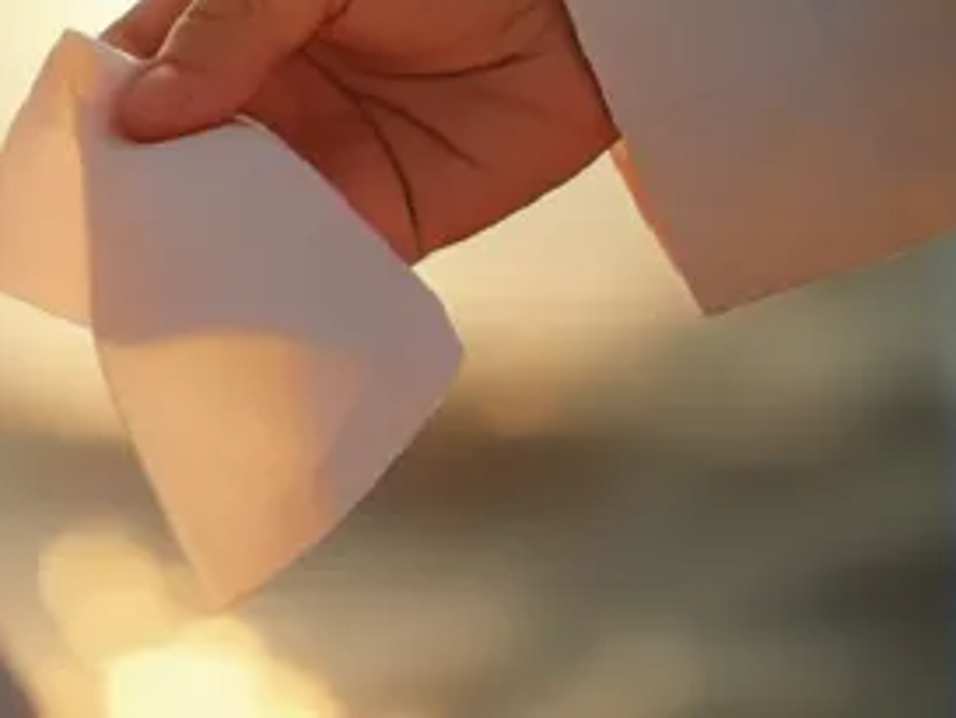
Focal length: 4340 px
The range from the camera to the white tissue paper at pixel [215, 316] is 99.9 cm.
